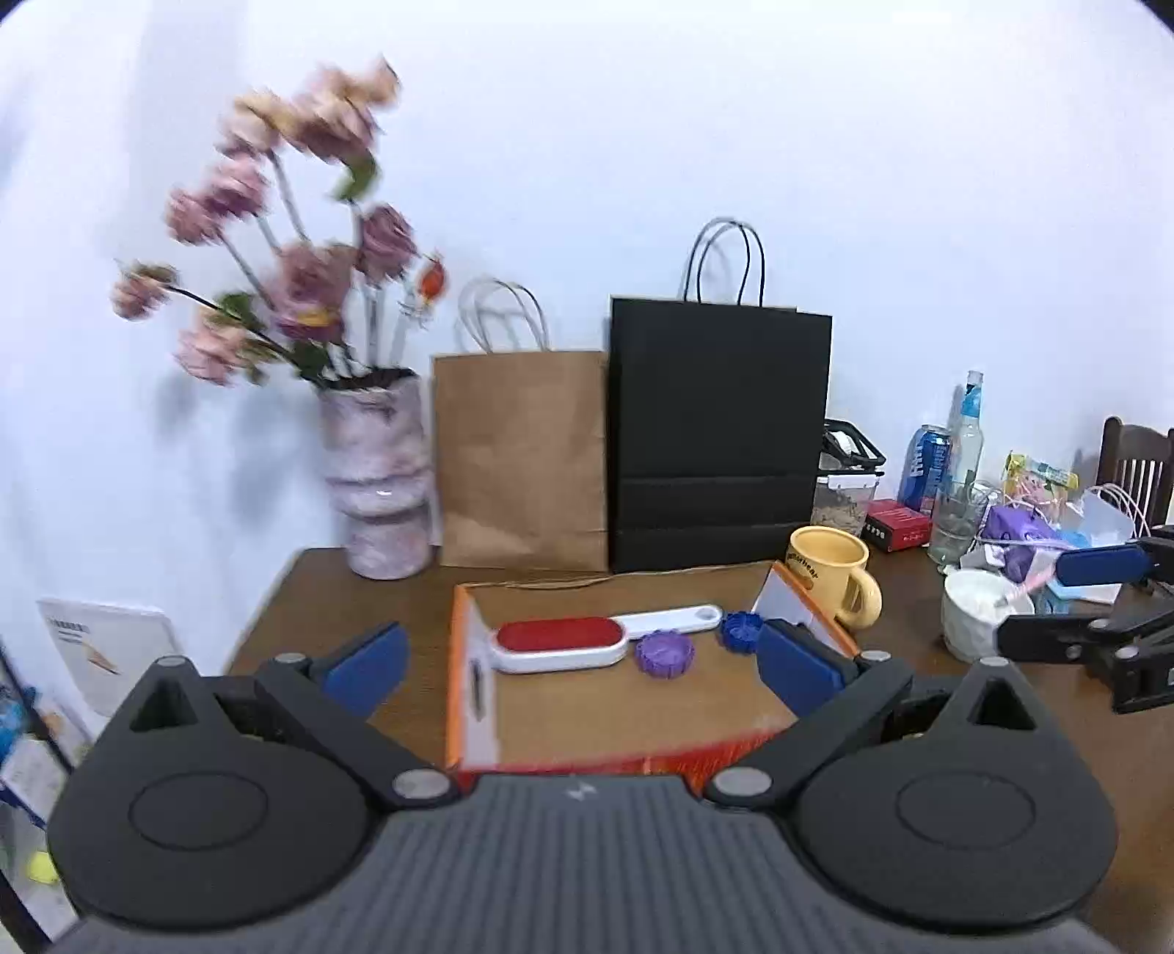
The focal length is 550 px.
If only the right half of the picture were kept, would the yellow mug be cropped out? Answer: No.
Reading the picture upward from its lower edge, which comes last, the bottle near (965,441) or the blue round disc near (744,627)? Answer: The bottle.
